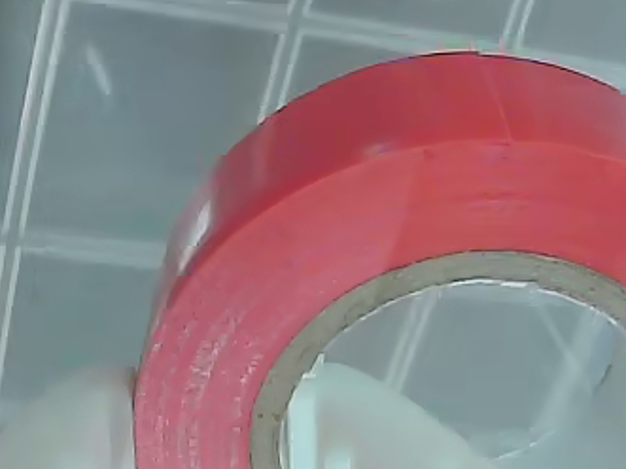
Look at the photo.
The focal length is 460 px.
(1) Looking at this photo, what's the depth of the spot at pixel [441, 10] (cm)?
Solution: approximately 24.5cm
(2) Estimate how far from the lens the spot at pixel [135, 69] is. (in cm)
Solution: approximately 23.1cm
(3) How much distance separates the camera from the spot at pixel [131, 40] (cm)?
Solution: approximately 22.6cm
